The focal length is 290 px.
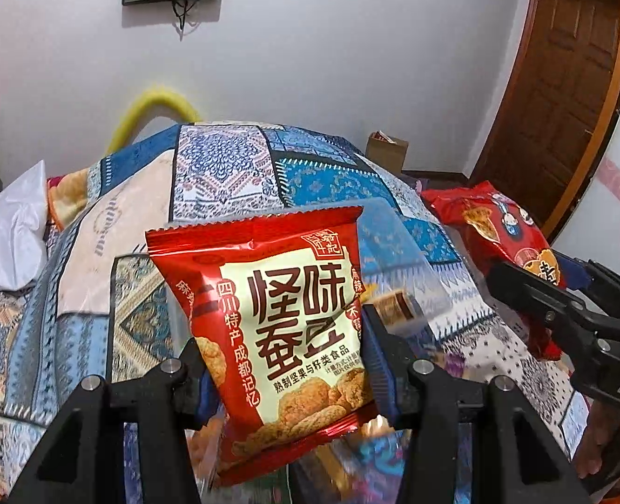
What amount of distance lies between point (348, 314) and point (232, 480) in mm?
78

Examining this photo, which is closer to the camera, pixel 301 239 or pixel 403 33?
pixel 301 239

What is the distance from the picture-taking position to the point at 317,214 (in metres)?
0.110

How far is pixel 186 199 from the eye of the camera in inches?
15.30

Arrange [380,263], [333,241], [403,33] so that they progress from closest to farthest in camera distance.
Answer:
[333,241] < [380,263] < [403,33]

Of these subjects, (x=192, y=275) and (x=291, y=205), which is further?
(x=291, y=205)

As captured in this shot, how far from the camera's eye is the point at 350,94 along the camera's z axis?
4.272 ft

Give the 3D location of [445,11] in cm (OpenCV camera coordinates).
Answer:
(77.4, -130.6, 102.4)

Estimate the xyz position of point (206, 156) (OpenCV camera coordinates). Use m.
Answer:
(-0.172, -0.159, 0.439)

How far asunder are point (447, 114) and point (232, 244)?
1.966 metres

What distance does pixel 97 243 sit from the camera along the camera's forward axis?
315mm

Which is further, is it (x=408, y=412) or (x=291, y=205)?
(x=291, y=205)

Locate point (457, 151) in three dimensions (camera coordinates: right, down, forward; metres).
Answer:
(1.123, -0.741, 1.861)

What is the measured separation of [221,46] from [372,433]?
4.325ft

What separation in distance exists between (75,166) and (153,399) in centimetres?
152.8

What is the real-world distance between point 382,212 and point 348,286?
24.7cm

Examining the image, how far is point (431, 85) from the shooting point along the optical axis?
4.526ft

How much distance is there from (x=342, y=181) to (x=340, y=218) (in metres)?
0.413

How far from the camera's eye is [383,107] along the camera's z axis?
4.645ft

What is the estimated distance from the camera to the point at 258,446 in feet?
0.255

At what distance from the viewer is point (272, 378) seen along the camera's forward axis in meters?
0.086

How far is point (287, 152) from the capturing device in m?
0.508

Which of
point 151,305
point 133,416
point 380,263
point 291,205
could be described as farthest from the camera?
point 291,205
